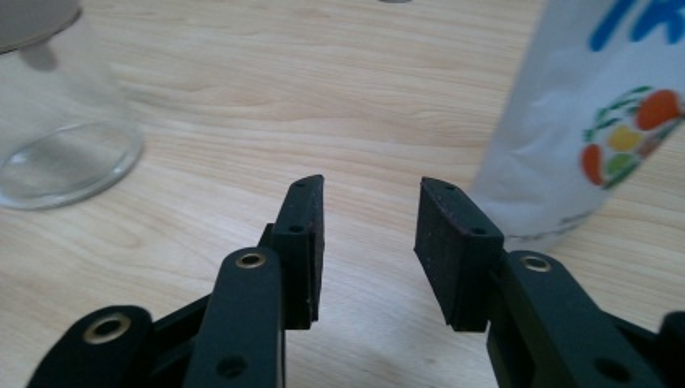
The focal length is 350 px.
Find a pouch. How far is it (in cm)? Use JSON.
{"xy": [596, 122], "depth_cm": 10.5}
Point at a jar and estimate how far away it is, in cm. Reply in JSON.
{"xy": [62, 122], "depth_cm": 15.2}
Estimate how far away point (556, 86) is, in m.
0.103
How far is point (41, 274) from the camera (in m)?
0.148
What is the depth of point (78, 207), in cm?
17.3
